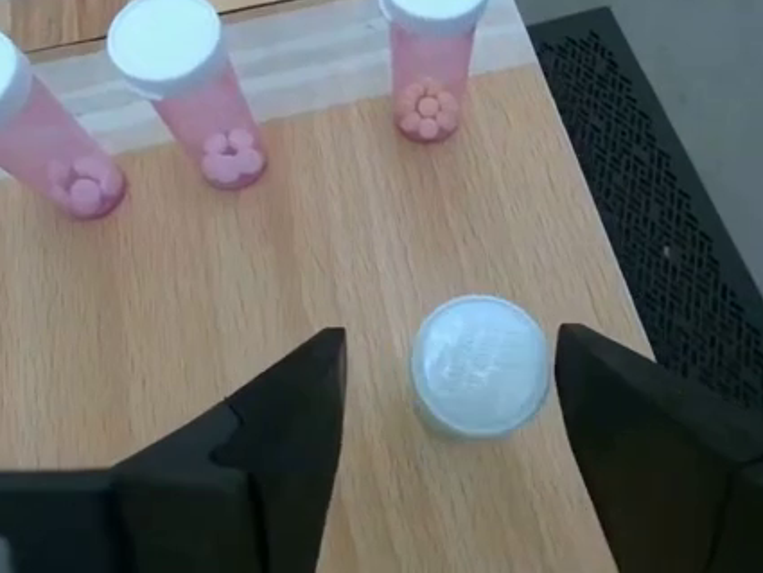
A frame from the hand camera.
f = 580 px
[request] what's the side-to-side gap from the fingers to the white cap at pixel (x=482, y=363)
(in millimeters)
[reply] Right 5 mm
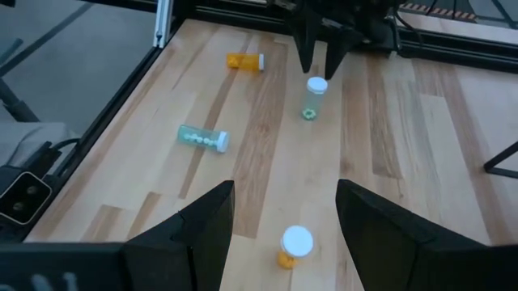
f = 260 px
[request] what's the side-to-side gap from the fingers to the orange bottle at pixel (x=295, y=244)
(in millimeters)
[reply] Right 17 mm
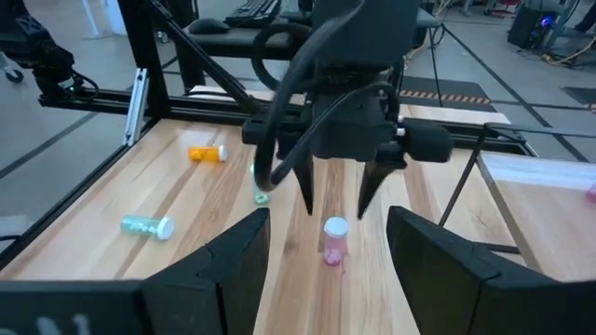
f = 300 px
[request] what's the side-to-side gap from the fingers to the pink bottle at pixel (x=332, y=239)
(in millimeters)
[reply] Right 24 mm
